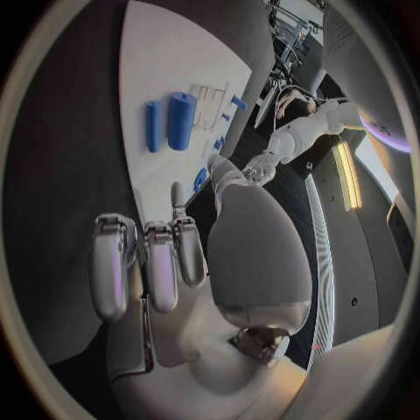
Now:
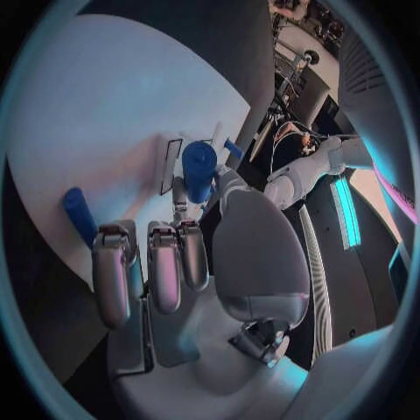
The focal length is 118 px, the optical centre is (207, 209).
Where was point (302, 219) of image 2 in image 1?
[308, 189]
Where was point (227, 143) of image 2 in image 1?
[234, 99]
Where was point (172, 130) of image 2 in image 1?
[199, 81]
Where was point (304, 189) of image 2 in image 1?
[304, 145]
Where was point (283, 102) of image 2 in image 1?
[284, 68]
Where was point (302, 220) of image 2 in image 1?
[308, 190]
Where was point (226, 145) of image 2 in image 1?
[233, 101]
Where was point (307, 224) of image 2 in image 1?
[313, 195]
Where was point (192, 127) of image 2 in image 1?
[210, 81]
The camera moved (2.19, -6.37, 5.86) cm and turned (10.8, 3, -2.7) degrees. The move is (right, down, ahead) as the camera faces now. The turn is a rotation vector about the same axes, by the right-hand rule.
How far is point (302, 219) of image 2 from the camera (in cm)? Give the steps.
Match in image 1: (308, 189)
Lens distortion: too large to triangulate
Depth by eye ≈ 232.5 cm
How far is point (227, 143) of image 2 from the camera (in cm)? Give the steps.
Match in image 1: (234, 99)
Lens distortion: too large to triangulate
Depth by eye ≈ 23.5 cm
